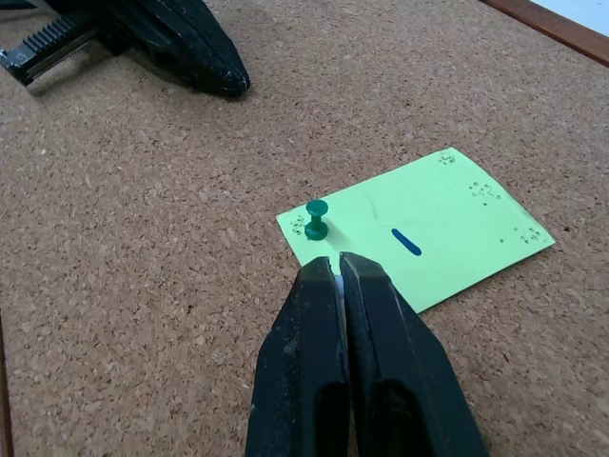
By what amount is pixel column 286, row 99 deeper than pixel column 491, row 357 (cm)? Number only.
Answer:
6.3
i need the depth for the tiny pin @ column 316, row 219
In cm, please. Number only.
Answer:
12.1
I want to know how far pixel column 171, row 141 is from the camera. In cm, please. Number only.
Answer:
15.2
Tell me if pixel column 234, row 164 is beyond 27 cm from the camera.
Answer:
No
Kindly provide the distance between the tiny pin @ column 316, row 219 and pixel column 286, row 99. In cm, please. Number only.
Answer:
7.1
